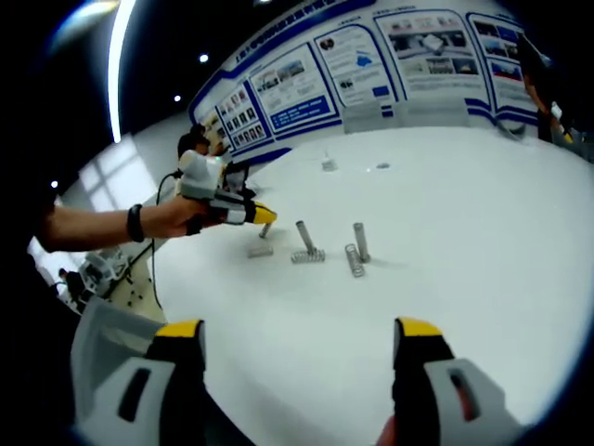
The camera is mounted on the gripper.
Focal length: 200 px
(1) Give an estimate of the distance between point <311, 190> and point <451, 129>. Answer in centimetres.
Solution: 77.4
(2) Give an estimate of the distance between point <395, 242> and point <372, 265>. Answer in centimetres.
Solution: 5.1
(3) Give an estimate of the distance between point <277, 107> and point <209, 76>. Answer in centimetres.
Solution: 184.1
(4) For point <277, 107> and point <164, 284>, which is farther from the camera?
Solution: point <277, 107>
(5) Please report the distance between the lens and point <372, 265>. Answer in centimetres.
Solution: 24.0
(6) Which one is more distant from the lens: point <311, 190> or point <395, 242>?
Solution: point <311, 190>
